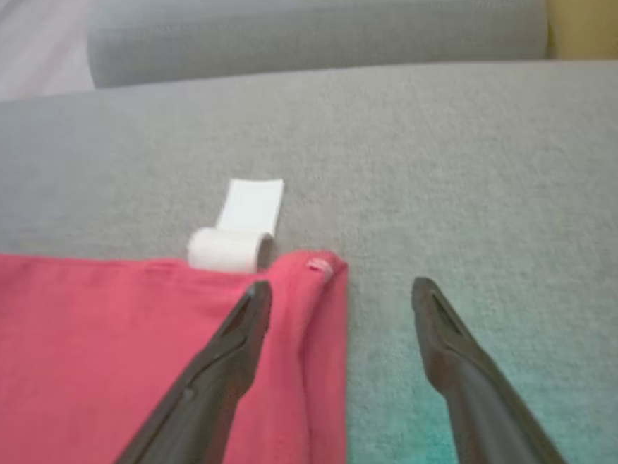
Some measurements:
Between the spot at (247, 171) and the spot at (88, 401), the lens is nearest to the spot at (88, 401).
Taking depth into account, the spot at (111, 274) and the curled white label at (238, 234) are 53 mm apart.
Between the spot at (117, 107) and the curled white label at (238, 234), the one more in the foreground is the curled white label at (238, 234).
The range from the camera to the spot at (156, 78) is 422 mm.
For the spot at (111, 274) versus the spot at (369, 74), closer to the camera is the spot at (111, 274).
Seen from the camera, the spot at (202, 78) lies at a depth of 417 mm.
